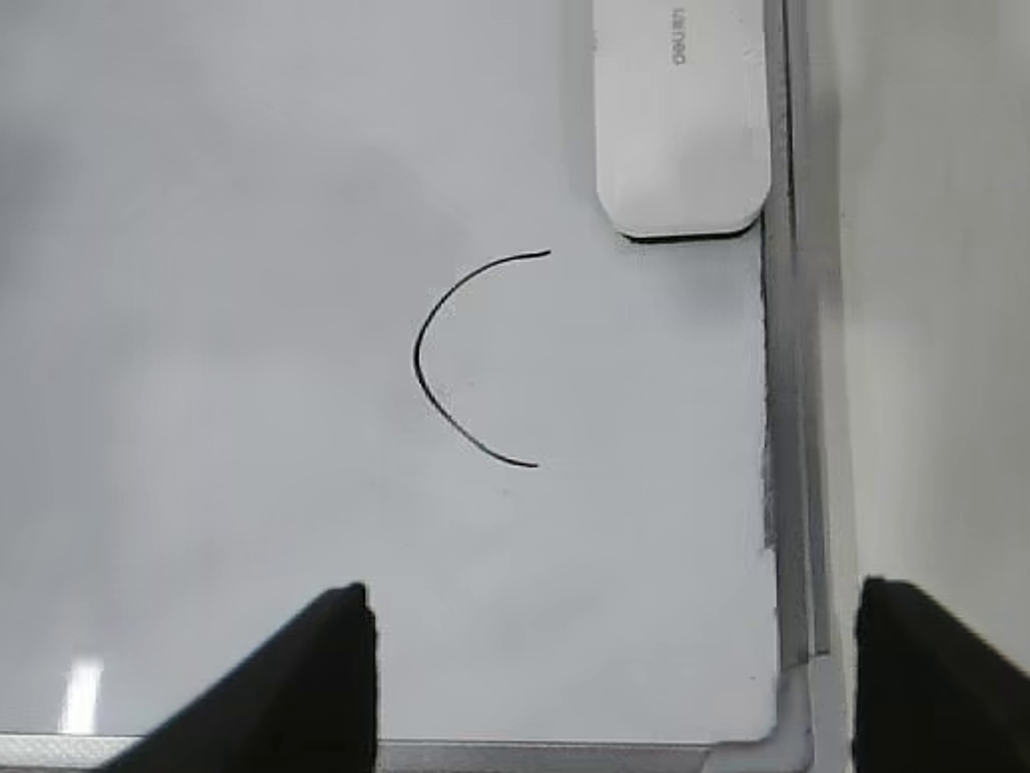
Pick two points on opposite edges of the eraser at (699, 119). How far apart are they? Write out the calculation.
Physical size ≈ 6.4 cm
Opposite edges: (593, 119), (769, 119)
Size in the image = 769 - 593 = 176 px
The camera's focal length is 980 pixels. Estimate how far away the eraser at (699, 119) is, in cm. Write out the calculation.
Depth = focal length * physical size / size in the image = 980 * 6.4 / 176 = 35.6 cm
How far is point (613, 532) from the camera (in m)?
0.339
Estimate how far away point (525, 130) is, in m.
0.381
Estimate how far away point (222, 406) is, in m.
0.364
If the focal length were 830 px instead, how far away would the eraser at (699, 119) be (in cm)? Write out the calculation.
Depth = focal length * physical size / size in the image = 830 * 6.4 / 176 = 30.2 cm
